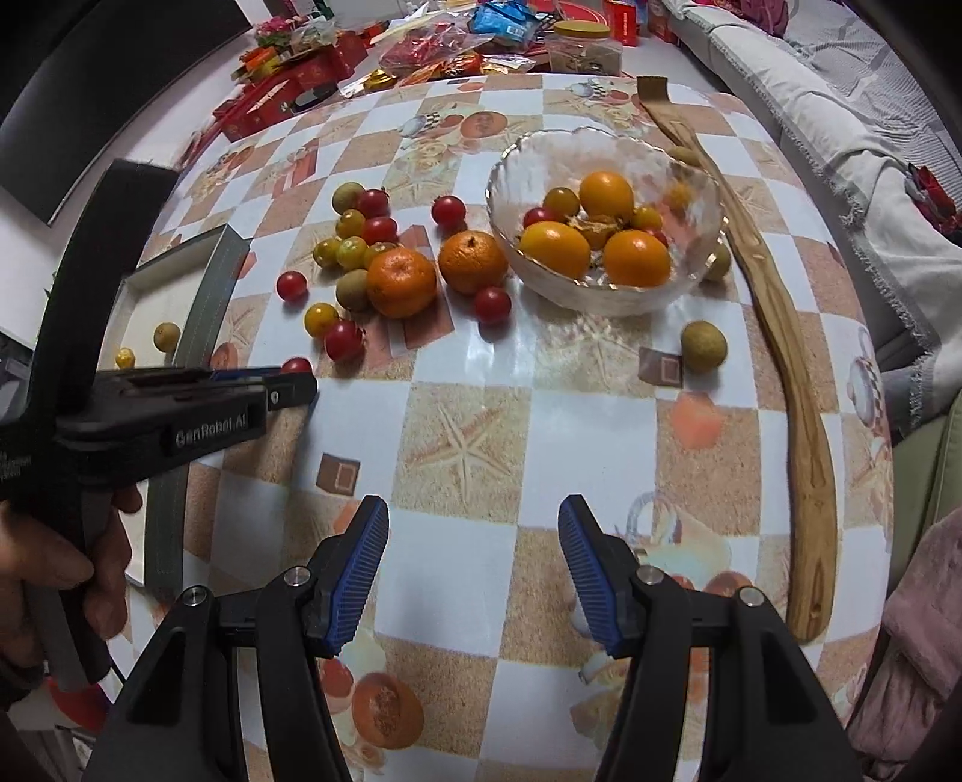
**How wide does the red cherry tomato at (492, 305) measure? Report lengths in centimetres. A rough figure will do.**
2cm

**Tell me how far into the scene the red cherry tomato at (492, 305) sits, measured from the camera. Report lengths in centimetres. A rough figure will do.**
18cm

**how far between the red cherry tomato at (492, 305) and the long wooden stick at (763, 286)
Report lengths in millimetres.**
169mm

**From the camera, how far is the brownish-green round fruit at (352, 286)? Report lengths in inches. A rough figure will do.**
8in

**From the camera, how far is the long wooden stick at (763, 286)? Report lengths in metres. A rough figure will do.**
0.16m

